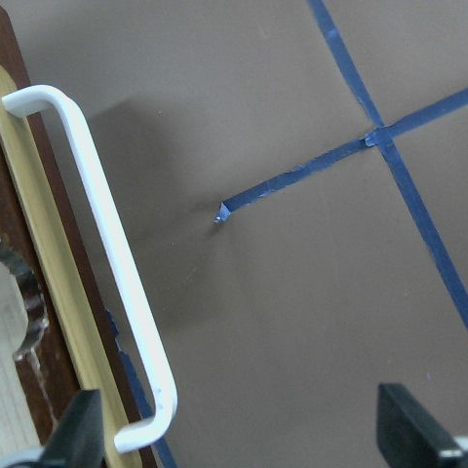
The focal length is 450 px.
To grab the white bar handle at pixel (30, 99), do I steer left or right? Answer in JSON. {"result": "left"}
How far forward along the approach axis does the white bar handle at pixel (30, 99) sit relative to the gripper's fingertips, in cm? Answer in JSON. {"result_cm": 5.1}
